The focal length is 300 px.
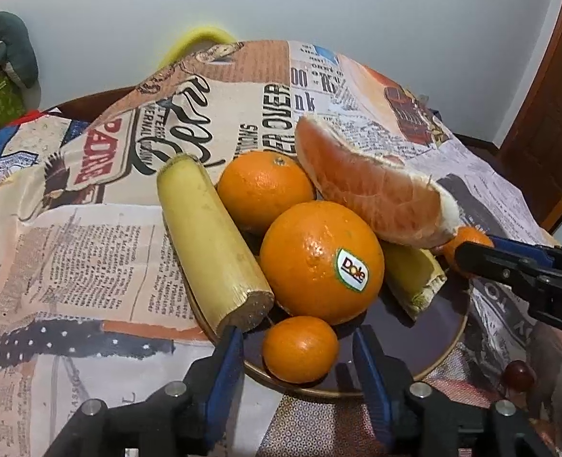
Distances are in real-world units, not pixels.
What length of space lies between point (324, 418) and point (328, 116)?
403mm

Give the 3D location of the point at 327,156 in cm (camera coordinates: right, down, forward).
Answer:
(2.6, -4.2, 16.4)

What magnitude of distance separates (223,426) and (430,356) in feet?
0.401

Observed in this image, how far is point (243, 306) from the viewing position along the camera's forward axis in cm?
12.4

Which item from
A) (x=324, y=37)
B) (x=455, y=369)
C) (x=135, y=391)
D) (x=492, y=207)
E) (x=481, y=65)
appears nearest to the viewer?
(x=135, y=391)

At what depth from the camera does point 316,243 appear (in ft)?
0.432

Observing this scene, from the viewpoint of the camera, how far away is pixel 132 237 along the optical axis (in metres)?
0.178

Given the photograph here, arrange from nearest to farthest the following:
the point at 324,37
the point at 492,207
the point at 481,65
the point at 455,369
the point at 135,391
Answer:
the point at 135,391 → the point at 455,369 → the point at 492,207 → the point at 324,37 → the point at 481,65

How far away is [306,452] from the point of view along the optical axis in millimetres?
107

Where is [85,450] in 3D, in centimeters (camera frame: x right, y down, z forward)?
(-5.0, 5.2, 4.5)

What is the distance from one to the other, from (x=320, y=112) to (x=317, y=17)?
110.1cm

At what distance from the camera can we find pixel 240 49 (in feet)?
1.598

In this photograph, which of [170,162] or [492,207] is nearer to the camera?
[170,162]

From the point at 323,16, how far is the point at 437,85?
2.753ft

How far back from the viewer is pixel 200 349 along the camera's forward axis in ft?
0.454

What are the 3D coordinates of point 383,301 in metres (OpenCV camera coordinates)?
(0.065, 0.046, 0.176)

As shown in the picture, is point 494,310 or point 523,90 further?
point 523,90

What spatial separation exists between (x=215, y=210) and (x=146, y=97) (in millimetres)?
438

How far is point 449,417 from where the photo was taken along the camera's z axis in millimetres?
55

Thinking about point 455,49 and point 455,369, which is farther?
point 455,49

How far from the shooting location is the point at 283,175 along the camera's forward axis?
0.175 meters

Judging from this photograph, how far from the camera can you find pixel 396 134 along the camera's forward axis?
379 millimetres

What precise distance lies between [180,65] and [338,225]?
54.4 cm
